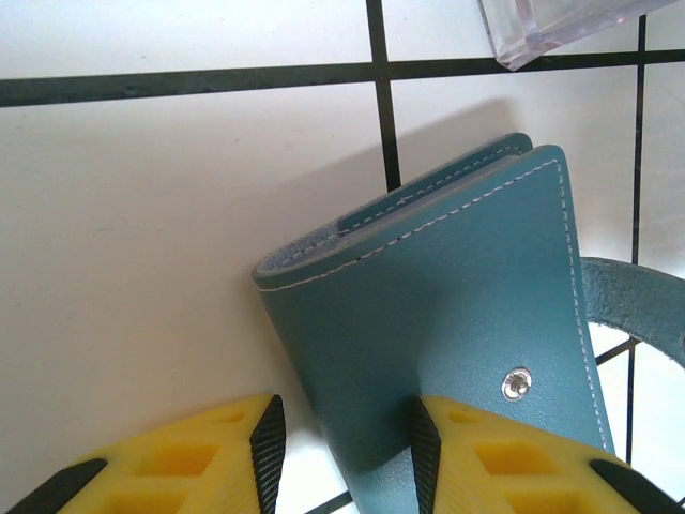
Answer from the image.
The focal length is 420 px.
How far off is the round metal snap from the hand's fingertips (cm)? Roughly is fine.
4 centimetres in a straight line.
